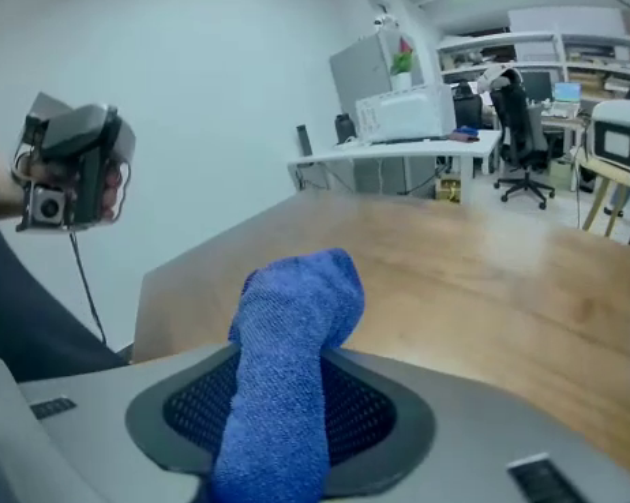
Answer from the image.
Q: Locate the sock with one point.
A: (291,361)
